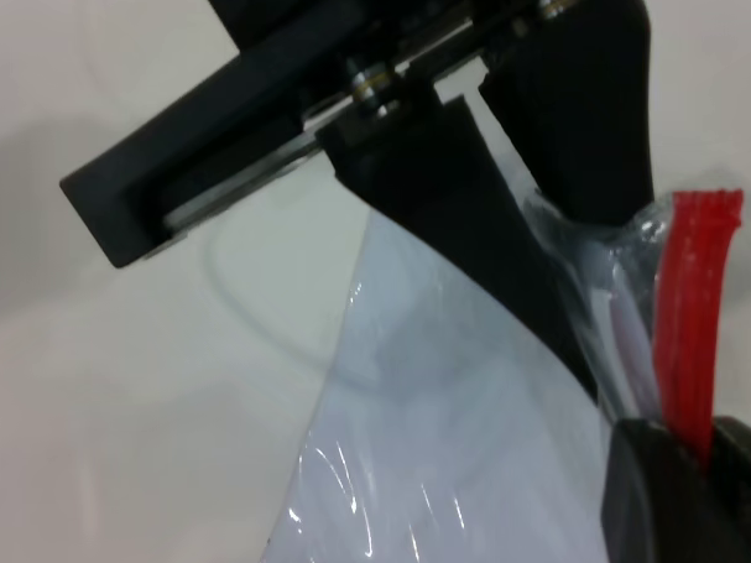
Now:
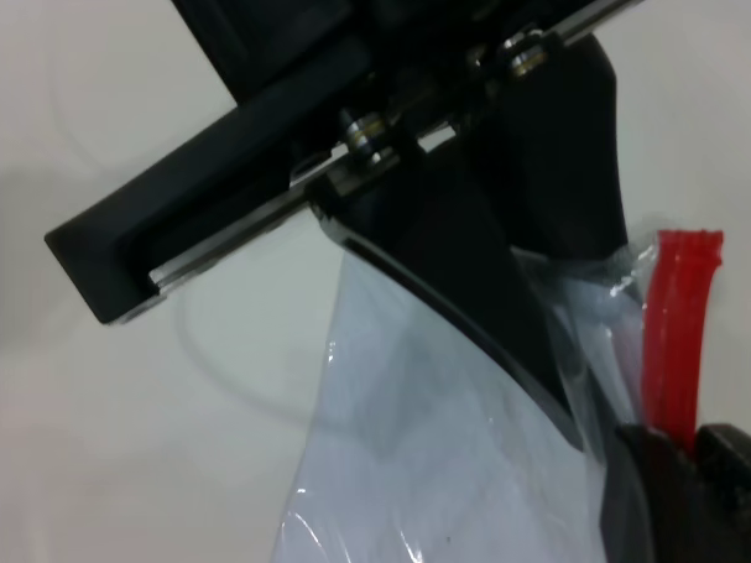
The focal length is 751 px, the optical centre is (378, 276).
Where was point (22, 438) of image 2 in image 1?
[64, 361]
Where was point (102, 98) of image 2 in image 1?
[131, 13]
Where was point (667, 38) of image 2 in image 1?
out of view
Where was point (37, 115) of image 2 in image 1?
[67, 34]
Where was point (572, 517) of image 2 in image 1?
hidden
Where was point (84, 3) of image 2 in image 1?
out of view
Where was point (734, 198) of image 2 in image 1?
out of view
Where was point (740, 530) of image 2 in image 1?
on the gripper
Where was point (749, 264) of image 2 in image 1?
out of view
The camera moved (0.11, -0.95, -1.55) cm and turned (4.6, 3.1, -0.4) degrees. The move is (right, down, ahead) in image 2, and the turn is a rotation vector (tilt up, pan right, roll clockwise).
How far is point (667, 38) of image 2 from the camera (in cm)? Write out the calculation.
Match in image 1: out of view, so can't triangulate
Estimated depth ~ 34.0 cm
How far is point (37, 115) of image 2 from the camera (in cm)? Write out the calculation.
Match in image 1: (67, 34)
Lens distortion: small
Corrected for the turn = (67, 34) rotated by (-4.6, -3.1, 0.4) degrees = (27, 92)
Shift in y = 92 - 115 = -23 px
Pixels from centre = 92 - 276 = -184 px
Depth = (focal length * move down - pixels from centre * move ahead) / shift = (751 * (-0.95) - (-184) * (-1.55)) / (-23) = (-713.45 - 285.2) / (-23) = -998.65 / (-23) = 43.4 cm
